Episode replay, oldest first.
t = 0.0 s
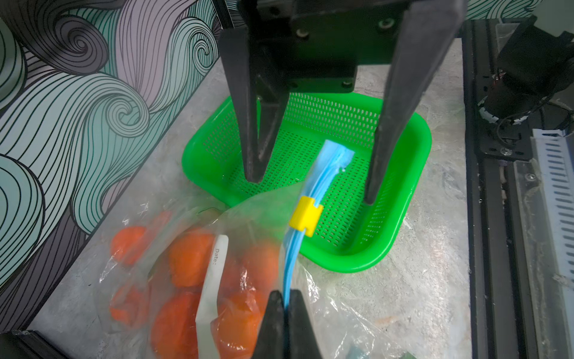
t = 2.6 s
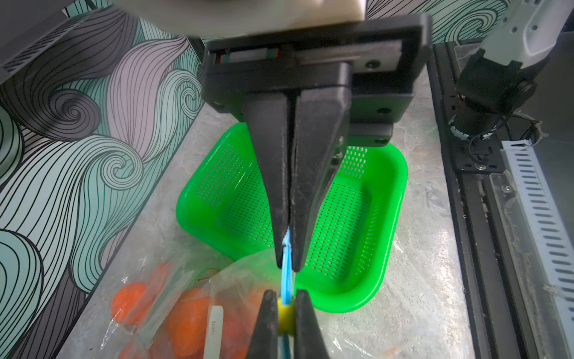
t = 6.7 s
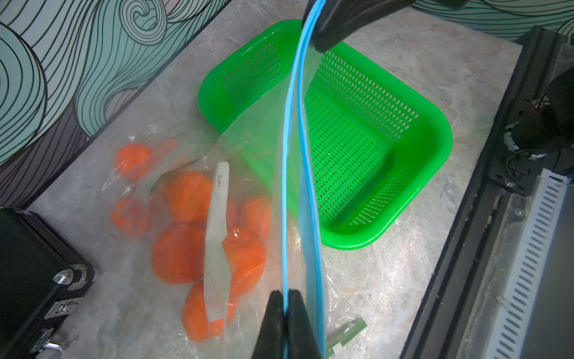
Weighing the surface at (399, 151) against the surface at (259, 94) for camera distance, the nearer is the surface at (399, 151).
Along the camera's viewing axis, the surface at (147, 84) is 20.6 inches out.
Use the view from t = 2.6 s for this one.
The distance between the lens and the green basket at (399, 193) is 11.2 inches.
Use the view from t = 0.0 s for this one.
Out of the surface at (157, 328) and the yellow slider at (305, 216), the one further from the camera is the surface at (157, 328).
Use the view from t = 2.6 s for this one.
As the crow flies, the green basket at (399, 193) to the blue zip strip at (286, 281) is 10.0 inches.
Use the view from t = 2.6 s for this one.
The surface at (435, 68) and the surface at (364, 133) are 22.6 inches apart.
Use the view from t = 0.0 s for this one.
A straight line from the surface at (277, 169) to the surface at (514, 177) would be 15.7 inches long.
